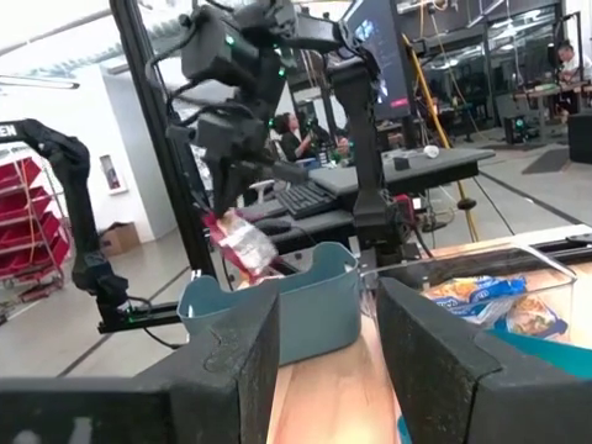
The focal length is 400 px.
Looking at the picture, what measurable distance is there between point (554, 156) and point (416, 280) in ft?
16.519

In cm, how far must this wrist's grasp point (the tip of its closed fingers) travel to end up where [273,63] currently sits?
42.5

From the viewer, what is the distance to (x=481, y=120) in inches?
202.10

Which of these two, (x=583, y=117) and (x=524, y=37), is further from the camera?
(x=524, y=37)

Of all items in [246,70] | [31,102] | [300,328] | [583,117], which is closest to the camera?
[246,70]

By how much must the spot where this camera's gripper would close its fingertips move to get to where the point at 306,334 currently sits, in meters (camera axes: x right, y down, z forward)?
(0.005, 0.141, 0.457)

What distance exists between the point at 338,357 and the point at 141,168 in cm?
524.0

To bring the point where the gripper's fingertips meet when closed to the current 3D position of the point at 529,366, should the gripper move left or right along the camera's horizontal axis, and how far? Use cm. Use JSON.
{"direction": "right", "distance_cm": 2.6}

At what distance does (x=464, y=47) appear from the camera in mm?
4930

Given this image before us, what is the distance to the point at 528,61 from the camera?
4802mm

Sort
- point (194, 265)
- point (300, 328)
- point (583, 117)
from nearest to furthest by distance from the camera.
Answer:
point (300, 328), point (194, 265), point (583, 117)

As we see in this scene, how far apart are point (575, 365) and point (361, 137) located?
457 millimetres

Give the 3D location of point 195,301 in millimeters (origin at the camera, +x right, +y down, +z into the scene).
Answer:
(-164, 130, 649)

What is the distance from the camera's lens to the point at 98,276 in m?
0.826

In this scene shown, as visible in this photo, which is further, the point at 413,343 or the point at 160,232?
the point at 160,232

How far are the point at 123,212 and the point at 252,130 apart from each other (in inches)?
212.02

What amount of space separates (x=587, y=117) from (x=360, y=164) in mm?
4180

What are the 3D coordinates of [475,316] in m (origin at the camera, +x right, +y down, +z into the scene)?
(0.215, 0.113, 0.474)

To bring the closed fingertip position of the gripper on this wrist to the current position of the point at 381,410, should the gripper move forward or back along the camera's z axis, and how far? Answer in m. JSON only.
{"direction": "forward", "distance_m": 0.339}

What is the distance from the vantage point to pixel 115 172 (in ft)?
17.122

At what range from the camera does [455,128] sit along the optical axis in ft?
17.052

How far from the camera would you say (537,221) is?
9.385 ft

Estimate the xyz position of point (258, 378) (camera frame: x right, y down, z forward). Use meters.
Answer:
(-0.007, 0.028, 0.072)

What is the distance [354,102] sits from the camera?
2.259 feet

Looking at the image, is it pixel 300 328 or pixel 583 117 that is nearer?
pixel 300 328

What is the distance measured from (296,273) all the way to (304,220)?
1.307 feet

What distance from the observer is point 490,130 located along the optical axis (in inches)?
204.01
